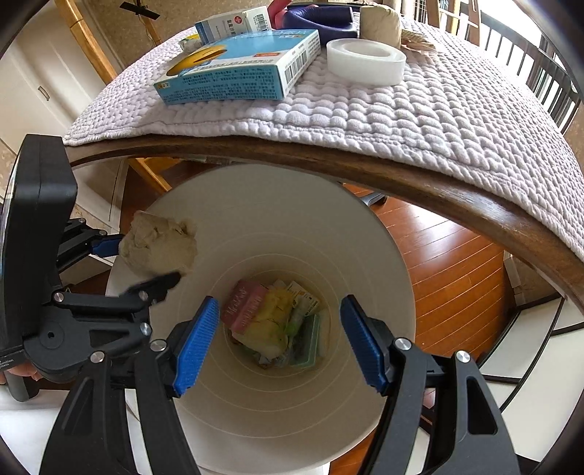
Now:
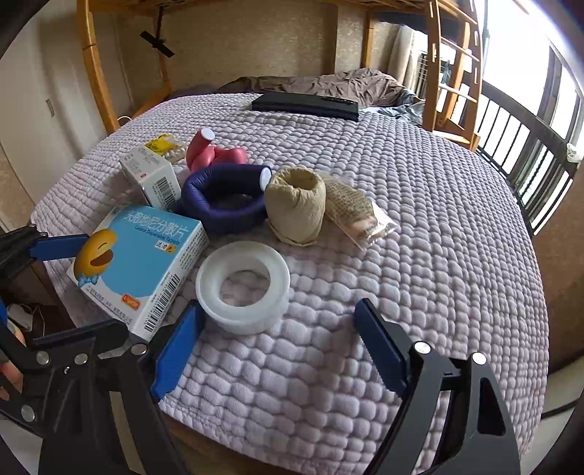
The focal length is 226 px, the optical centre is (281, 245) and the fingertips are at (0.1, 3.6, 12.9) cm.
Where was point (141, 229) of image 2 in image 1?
[255, 37]
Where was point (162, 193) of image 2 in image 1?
[260, 26]
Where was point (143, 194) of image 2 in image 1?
[238, 31]
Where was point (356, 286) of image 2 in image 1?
[441, 76]
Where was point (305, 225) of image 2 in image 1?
[395, 33]
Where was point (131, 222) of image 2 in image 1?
[237, 38]
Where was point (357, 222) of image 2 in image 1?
[424, 42]
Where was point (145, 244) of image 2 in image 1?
[267, 38]
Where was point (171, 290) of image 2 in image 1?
[304, 60]
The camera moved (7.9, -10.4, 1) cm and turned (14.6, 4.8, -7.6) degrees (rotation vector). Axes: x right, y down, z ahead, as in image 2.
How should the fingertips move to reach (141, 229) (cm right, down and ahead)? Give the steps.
In image 1: (255, 37)
Lens distortion: too large to triangulate
Depth ≈ 12.6 cm
Right of the camera ≈ -9.1 cm
Down from the camera ≈ -1.1 cm
From the fingertips = (right, down, depth) − fingertips = (-9.1, -1.1, 12.6) − (0.1, 3.6, 12.9) = (-9.2, -4.7, -0.3) cm
Would closing now pinch that exact spot? no
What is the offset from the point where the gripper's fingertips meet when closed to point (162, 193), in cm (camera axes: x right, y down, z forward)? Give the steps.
In image 1: (260, 26)
Lens distortion: too large to triangulate
Depth ≈ 14.4 cm
Right of the camera ≈ -8.6 cm
Down from the camera ≈ -3.8 cm
From the fingertips = (right, down, depth) − fingertips = (-8.6, -3.8, 14.4) − (0.1, 3.6, 12.9) = (-8.7, -7.4, 1.5) cm
Would closing now pinch that exact spot? no
